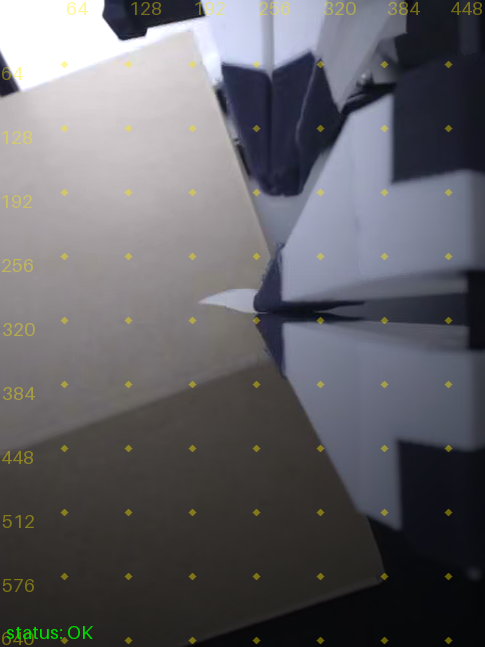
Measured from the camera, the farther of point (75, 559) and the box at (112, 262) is the box at (112, 262).
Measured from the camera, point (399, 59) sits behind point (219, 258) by 34.0 cm.
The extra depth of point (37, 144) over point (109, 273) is 14.8 cm.
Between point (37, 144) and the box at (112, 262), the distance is 17.7 cm.
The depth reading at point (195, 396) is 17.1 cm.
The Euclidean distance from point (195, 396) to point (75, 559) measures 7.5 cm.
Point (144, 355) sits 18.6 cm from the camera.
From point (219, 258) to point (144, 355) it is 4.7 cm.
